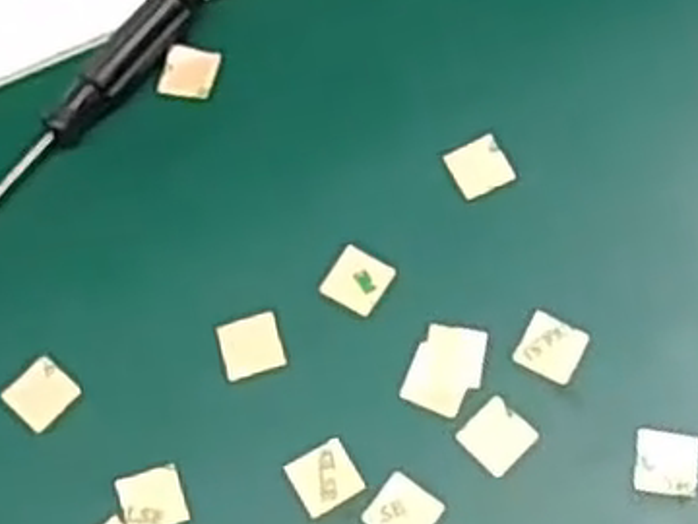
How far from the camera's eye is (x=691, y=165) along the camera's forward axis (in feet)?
1.190

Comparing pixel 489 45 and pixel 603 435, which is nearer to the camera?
pixel 603 435

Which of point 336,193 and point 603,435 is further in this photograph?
point 336,193

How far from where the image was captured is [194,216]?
37.0 cm

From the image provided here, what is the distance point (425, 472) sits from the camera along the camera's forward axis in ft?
1.099

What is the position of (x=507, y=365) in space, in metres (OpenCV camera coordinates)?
(0.041, 0.027, 0.344)

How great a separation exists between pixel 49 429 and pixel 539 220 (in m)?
0.141

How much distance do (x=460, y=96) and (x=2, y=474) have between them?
160 mm

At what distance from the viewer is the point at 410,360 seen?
346 mm

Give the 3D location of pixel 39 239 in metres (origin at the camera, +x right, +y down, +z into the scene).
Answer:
(-0.085, -0.006, 0.371)

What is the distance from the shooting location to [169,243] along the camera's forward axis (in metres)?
0.367

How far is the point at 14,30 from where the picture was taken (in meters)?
0.396

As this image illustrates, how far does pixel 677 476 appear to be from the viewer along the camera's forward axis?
0.328 metres

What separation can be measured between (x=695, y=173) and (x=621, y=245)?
0.101ft

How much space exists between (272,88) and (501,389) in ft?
0.363

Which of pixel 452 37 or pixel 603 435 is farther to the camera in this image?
pixel 452 37

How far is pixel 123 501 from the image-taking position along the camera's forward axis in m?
0.338

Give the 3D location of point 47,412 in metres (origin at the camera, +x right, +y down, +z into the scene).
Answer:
(-0.078, 0.039, 0.350)

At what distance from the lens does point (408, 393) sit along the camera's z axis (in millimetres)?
342

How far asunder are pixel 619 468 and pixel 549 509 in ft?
0.067
